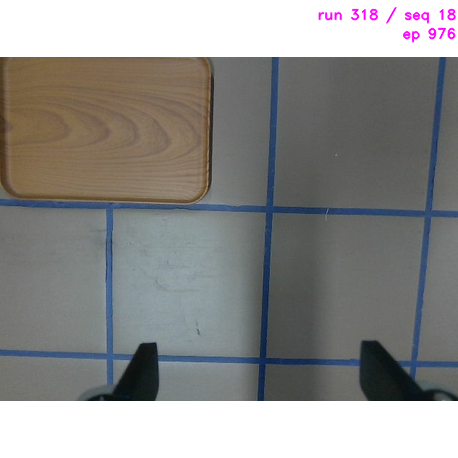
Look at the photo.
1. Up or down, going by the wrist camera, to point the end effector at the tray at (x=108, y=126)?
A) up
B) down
A) up
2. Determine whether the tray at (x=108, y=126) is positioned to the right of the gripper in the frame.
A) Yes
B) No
B) No
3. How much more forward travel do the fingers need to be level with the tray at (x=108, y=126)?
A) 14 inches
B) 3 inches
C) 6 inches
A) 14 inches
